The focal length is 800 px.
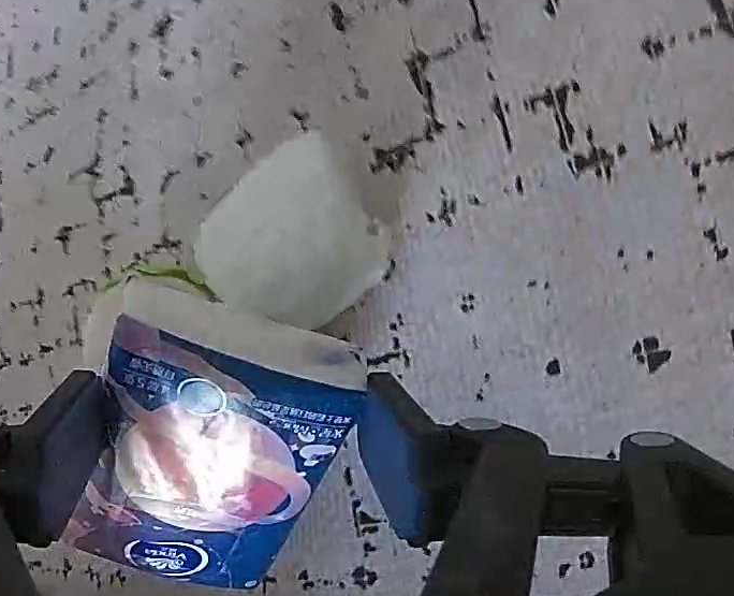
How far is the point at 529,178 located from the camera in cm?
18.3

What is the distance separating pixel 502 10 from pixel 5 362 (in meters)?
0.239

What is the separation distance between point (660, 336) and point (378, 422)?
73mm

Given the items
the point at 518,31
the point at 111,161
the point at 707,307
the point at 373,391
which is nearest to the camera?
the point at 373,391

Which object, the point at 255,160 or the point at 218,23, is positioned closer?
the point at 255,160

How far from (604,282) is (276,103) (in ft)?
0.364

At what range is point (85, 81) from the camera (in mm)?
298

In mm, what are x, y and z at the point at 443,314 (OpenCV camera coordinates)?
(19, 4, 193)

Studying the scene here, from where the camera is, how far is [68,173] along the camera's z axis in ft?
0.963

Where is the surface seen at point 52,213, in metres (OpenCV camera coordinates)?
(-0.122, -0.032, 0.295)

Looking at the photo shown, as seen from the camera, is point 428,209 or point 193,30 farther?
point 193,30

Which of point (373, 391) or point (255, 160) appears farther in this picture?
point (255, 160)

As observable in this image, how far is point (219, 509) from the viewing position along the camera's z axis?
0.142 m

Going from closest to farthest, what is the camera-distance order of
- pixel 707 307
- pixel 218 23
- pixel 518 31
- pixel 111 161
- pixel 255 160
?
pixel 707 307
pixel 518 31
pixel 255 160
pixel 218 23
pixel 111 161

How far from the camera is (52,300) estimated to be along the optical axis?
28.9 centimetres

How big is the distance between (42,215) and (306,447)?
207mm

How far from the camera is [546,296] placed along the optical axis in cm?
17.9

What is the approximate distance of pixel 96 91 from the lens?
0.292 meters

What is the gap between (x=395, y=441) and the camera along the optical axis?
0.374ft

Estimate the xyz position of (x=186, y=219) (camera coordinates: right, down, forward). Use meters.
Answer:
(-0.056, -0.024, 0.246)

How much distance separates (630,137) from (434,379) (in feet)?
0.237

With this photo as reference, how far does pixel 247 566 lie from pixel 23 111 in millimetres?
257

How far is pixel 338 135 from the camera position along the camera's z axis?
21.5 centimetres
